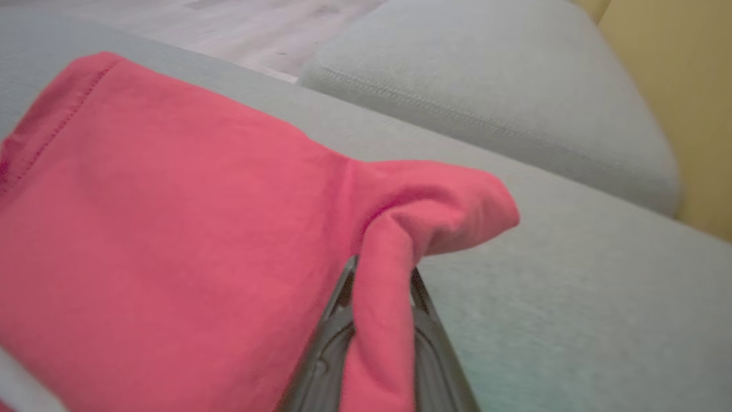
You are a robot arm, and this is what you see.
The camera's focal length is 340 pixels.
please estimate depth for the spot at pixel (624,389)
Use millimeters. About 139 mm
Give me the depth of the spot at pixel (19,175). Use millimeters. About 133 mm
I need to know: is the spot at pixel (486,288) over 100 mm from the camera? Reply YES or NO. YES
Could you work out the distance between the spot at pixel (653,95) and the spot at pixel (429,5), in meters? About 0.458 m
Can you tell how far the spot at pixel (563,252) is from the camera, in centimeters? About 20.2 cm
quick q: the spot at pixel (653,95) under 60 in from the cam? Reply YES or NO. YES
